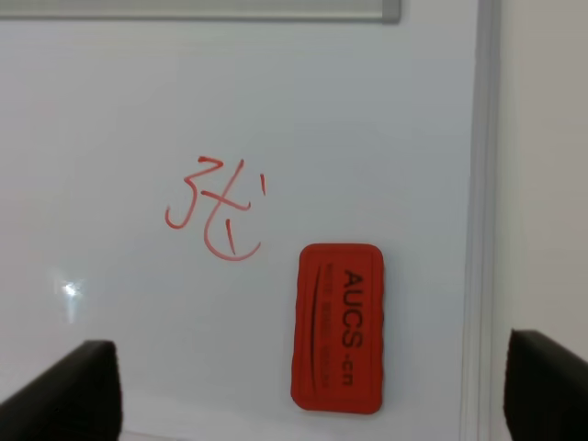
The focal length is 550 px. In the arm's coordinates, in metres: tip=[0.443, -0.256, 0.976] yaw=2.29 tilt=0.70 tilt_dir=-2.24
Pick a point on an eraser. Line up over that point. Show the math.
Eraser: pixel (337, 369)
Going straight down, the gripper lands at: (355, 382)
Offset right in the image ≈ -0.011 m
Offset up in the image ≈ 0.007 m
Image right, in the arm's axes = (cos(yaw), sin(yaw)) = (cos(2.29), sin(2.29)) = (-0.659, 0.752)
Image up, in the arm's axes = (-sin(yaw), cos(yaw)) = (-0.752, -0.659)
Move = offset right · image right + offset up · image up = -0.011 · (-0.659, 0.752) + 0.007 · (-0.752, -0.659) = (0.002, -0.013) m
Goal = tip + move = (0.443, -0.256) + (0.002, -0.013) = (0.445, -0.269) m
Length of the move = √(0.002² + (-0.013)²) = 0.013 m
Lined up before the move (within 0.02 m)? 0.013 < 0.02, so yes
